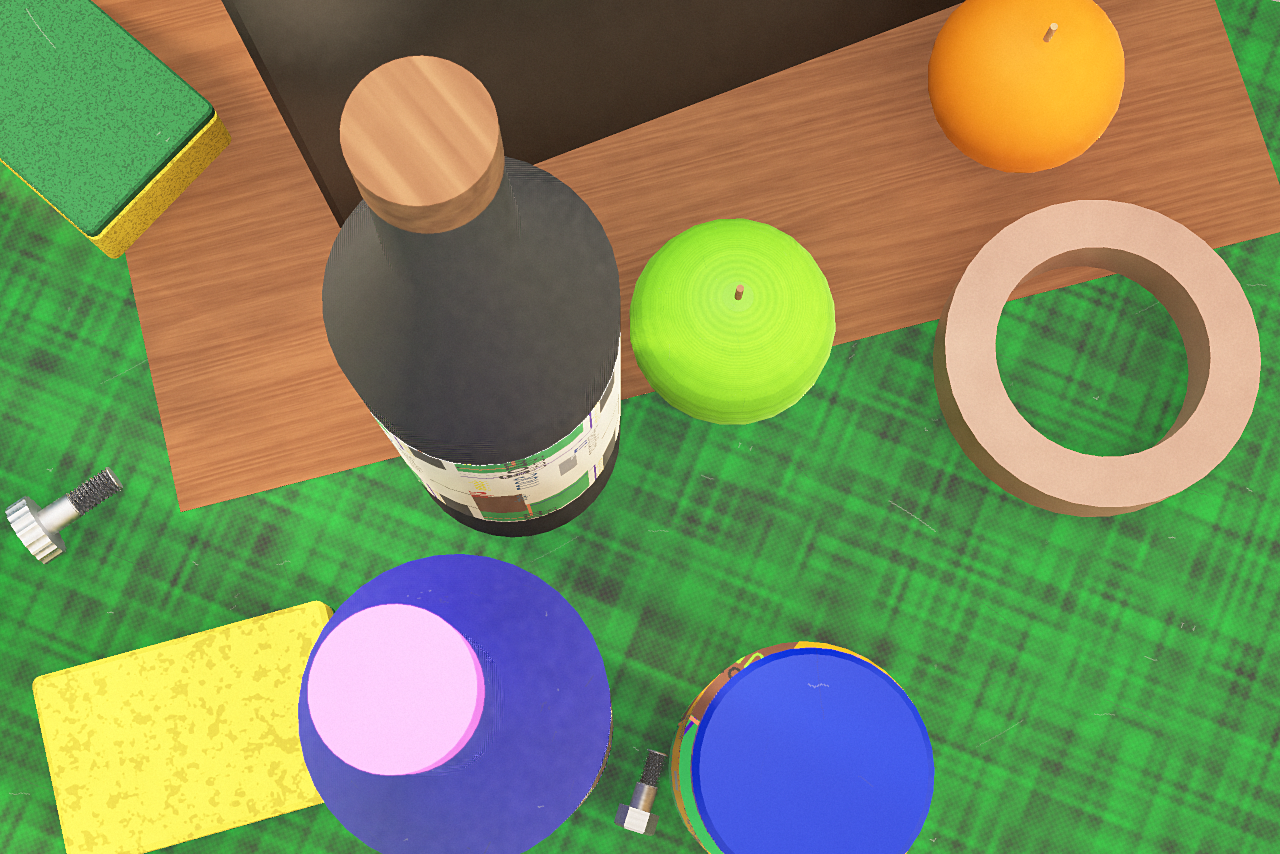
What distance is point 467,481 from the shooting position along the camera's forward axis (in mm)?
493

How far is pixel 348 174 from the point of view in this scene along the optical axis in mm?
578

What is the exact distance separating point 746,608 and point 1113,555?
13.3cm

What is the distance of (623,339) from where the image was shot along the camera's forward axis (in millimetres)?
626

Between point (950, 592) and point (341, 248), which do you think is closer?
point (341, 248)

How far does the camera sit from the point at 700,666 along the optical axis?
603 mm

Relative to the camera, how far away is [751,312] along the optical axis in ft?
1.84

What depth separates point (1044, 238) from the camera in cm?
61.0

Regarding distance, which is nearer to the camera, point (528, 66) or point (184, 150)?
point (528, 66)

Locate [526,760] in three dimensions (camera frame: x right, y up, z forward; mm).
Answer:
(-25, -74, 380)

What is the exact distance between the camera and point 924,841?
0.59 m

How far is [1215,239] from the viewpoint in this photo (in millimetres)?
636

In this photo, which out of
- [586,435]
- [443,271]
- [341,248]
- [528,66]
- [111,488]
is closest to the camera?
[443,271]

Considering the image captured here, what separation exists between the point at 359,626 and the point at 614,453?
292 millimetres

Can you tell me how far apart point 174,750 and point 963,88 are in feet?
1.15

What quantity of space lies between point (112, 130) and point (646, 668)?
267mm

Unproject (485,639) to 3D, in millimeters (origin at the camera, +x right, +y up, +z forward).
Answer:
(-34, -46, 372)
